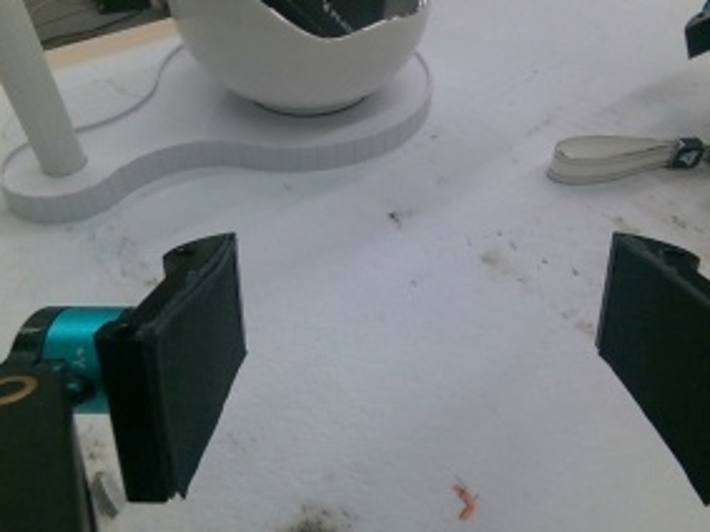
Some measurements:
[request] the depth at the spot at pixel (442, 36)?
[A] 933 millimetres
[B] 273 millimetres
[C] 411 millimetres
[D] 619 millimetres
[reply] [C]
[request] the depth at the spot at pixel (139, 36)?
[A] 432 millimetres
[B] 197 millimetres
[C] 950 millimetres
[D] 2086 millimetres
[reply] [A]
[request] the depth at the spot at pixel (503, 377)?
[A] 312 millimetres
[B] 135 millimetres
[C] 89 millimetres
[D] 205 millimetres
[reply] [D]
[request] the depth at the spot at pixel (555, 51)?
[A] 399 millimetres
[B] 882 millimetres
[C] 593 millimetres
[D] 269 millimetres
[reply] [A]
